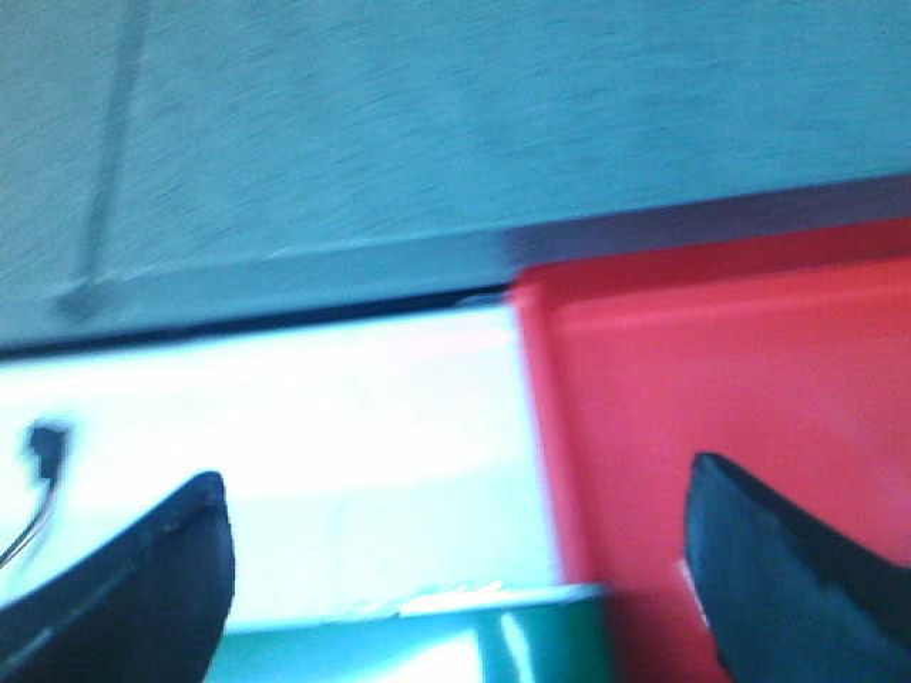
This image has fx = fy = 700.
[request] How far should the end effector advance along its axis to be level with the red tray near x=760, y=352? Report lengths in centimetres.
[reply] Roughly 25.2 cm.
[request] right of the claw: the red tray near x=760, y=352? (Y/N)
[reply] Y
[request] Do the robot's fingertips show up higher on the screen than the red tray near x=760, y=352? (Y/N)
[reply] N.
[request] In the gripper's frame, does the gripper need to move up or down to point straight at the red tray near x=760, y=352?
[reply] Down.
